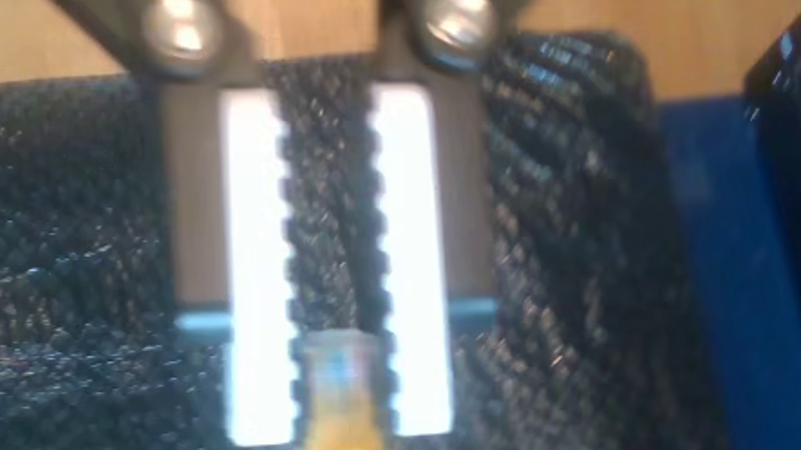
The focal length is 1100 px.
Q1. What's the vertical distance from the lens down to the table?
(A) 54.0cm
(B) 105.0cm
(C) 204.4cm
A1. (A)

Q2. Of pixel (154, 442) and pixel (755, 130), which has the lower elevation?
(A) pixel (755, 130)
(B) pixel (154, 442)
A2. (A)

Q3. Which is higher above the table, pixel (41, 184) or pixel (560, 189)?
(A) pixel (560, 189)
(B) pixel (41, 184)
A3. (B)

